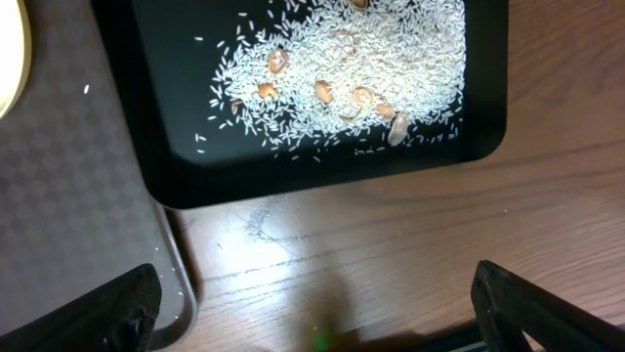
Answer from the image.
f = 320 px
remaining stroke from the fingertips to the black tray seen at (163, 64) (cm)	18.2
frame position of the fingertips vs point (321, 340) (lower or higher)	higher
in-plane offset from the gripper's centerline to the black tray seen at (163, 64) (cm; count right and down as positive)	-11.3, -4.8
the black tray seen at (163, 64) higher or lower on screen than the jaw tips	higher
